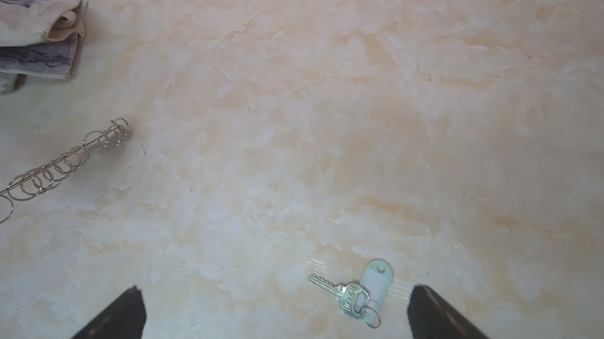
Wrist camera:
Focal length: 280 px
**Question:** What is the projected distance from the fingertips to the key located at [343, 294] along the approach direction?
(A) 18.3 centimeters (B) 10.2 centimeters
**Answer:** B

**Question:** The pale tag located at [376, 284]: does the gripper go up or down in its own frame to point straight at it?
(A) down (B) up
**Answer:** A

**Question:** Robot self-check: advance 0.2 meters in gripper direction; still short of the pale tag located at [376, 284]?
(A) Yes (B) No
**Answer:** B

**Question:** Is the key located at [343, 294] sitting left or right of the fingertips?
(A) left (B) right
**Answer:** B

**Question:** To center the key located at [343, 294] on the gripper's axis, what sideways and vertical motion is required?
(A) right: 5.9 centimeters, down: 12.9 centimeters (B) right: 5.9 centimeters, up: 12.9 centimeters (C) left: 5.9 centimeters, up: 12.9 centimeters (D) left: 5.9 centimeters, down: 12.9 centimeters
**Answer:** A

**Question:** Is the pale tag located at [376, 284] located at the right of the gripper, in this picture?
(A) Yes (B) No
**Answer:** A

